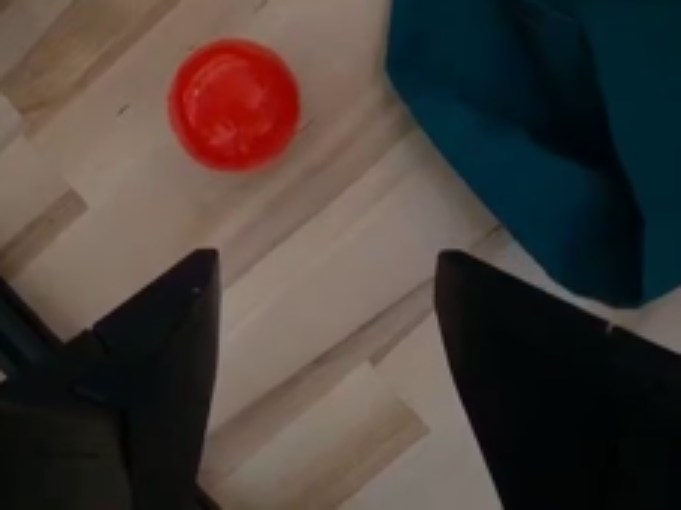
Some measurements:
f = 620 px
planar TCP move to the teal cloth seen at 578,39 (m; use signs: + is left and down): [-0.112, -0.022]
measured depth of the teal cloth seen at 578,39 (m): 0.251
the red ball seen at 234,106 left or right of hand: left
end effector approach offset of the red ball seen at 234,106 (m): 0.143
